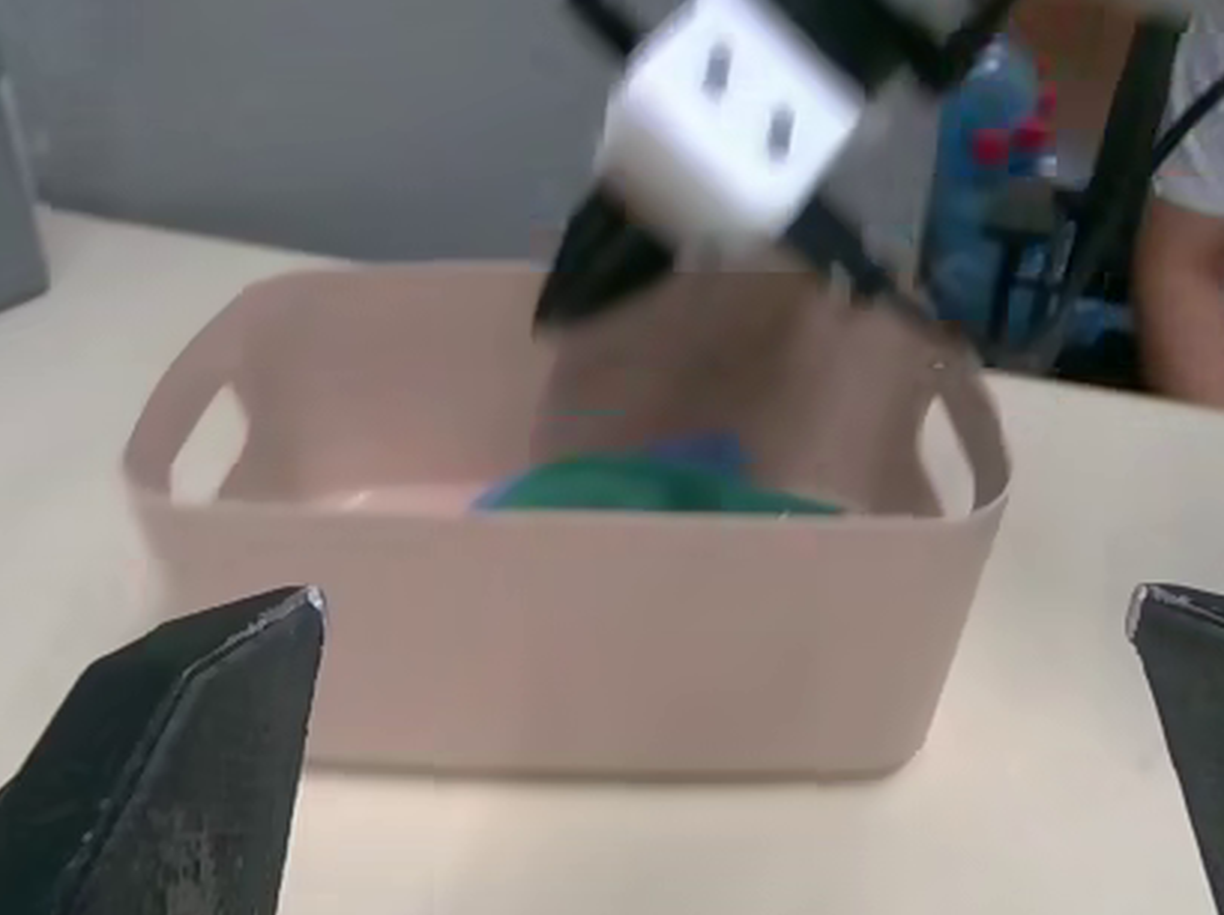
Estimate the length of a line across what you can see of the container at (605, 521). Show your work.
Real size: about 21.1 cm
Edge pixels: (135, 511), (993, 530)
Size in pixels = sqrt((993 - 135)^2 + (530 - 511)^2) = 858 px
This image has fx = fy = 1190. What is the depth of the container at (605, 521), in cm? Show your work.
Distance = focal length * real size / size in pixels = 1190 * 21.1 / 858 = 29.3 cm
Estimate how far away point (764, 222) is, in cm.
25.5
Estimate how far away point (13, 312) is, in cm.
63.1
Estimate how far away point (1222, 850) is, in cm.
8.9
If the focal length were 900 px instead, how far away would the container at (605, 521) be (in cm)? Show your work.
Distance = focal length * real size / size in pixels = 900 * 21.1 / 858 = 22.1 cm
